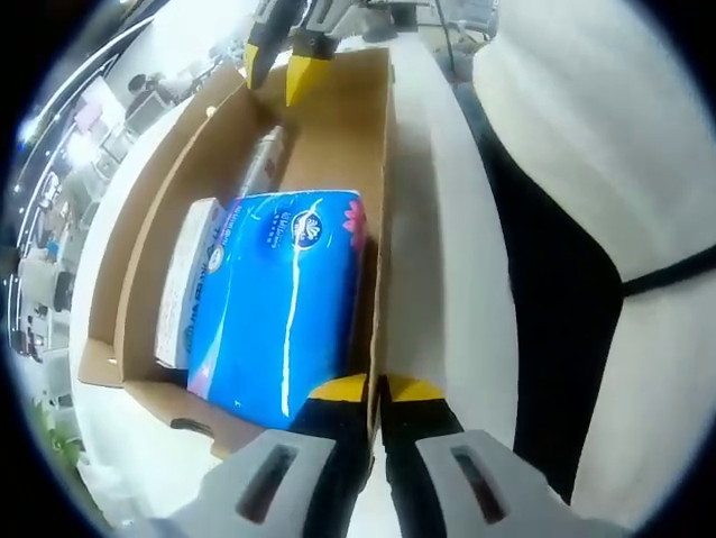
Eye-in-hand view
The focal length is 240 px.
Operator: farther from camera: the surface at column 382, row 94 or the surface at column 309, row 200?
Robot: surface at column 382, row 94
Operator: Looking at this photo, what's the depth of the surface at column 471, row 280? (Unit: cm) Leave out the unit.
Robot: 15.7
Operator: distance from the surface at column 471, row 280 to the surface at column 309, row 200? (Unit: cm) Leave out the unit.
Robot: 12.2
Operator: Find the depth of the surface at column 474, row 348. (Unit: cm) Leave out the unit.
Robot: 14.1
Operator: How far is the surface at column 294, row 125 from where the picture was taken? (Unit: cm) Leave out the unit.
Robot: 22.9
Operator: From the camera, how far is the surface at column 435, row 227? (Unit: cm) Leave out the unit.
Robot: 17.5
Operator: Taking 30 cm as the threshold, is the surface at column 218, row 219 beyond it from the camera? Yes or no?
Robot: no
